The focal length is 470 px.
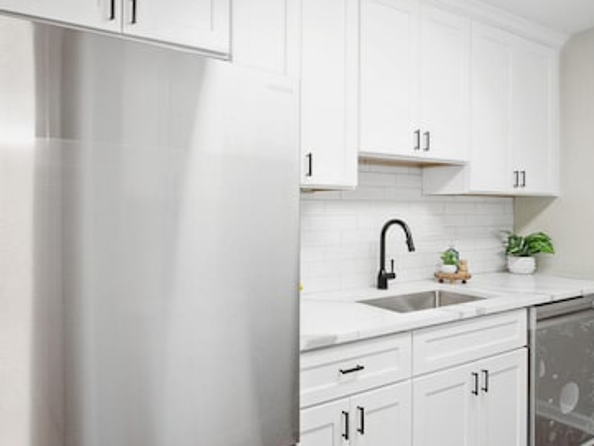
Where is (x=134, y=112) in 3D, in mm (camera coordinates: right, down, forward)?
(-364, -246, 1013)

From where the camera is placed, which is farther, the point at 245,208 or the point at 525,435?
the point at 525,435

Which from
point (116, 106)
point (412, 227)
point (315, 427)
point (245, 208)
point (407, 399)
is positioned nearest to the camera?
point (116, 106)

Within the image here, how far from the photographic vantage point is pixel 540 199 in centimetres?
320

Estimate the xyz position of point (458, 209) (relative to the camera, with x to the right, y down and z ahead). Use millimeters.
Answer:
(1014, -88, 2998)

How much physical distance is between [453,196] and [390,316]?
1381mm

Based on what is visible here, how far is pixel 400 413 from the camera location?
1.81m

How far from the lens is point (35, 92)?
900 mm

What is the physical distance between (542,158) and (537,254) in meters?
0.67

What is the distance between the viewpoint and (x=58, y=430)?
0.94 m

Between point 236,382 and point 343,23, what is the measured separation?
1591 mm

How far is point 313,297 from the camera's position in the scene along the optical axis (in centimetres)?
230

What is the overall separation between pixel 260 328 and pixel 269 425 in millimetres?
263

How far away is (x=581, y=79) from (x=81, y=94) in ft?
10.2

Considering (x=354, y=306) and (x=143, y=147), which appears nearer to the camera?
(x=143, y=147)

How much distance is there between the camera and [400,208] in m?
2.70

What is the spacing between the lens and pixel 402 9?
7.44 feet

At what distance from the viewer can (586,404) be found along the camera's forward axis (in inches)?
102

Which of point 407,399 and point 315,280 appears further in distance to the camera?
point 315,280

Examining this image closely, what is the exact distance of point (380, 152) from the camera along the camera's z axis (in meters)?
2.19

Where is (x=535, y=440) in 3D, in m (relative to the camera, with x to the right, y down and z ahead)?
(1.13, 1.03, 2.32)

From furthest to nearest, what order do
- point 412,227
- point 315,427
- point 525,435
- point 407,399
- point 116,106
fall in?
point 412,227 → point 525,435 → point 407,399 → point 315,427 → point 116,106

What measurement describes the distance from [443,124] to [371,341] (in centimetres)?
129
